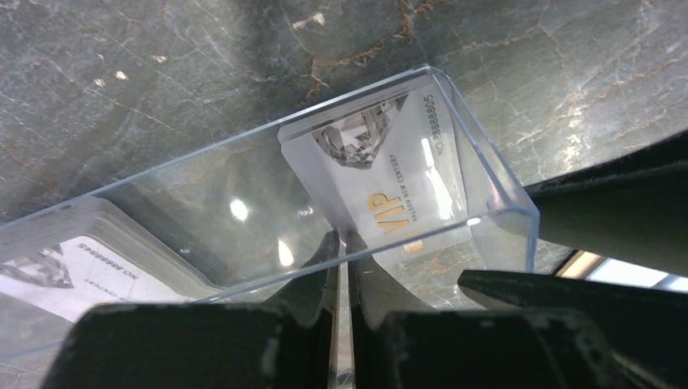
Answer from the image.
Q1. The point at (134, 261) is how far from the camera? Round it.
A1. 0.13 meters

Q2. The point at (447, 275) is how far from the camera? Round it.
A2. 0.21 meters

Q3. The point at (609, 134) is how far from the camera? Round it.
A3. 0.14 meters

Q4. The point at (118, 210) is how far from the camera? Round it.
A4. 0.14 meters

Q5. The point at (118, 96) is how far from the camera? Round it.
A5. 0.11 meters

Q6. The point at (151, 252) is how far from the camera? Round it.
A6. 0.15 meters

